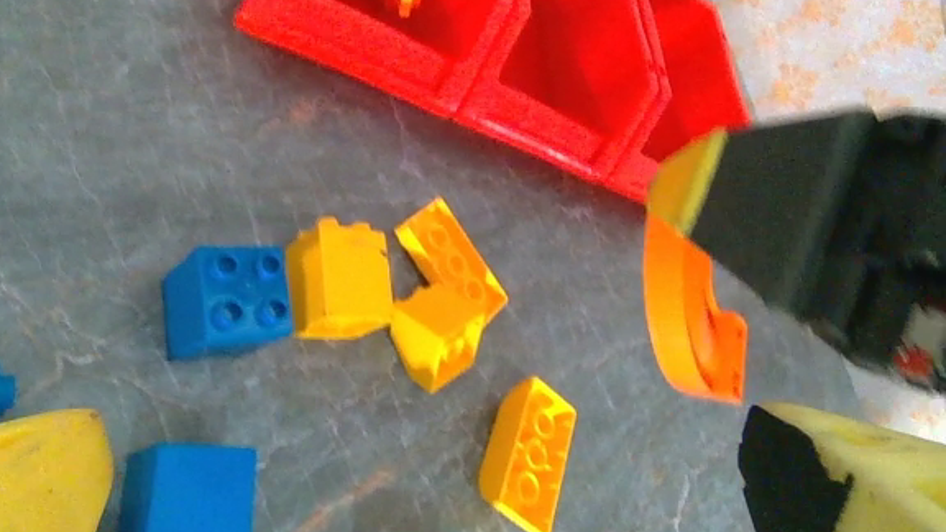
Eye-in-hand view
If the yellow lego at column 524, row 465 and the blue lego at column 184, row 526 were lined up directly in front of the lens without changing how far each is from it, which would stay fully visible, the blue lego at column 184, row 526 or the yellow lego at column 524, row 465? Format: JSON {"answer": "the blue lego"}
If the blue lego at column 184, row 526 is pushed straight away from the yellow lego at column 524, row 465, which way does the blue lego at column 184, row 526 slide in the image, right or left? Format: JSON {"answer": "left"}
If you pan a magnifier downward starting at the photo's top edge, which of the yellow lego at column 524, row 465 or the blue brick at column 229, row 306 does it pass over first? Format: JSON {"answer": "the blue brick"}
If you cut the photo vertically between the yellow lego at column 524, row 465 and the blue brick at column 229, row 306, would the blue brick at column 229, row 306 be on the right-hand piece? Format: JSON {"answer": "no"}
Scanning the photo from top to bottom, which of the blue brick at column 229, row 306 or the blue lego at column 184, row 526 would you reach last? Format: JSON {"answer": "the blue lego"}
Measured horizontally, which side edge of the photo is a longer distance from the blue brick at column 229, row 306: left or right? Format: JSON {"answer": "right"}
